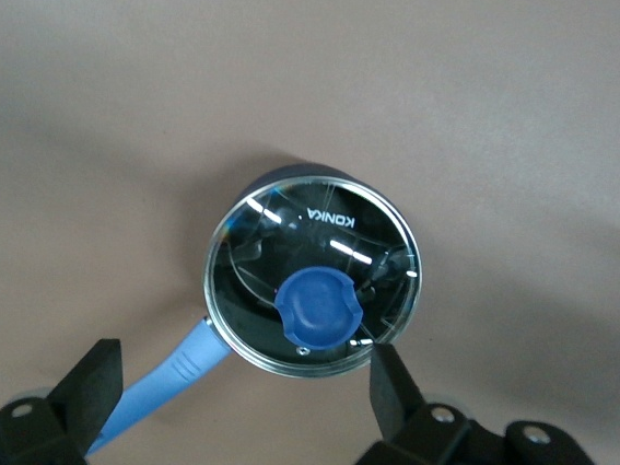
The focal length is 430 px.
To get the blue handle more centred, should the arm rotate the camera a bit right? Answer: No
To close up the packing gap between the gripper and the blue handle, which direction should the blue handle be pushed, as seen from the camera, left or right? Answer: Right
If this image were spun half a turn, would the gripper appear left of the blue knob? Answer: No
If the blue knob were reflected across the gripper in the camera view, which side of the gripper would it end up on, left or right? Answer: Left
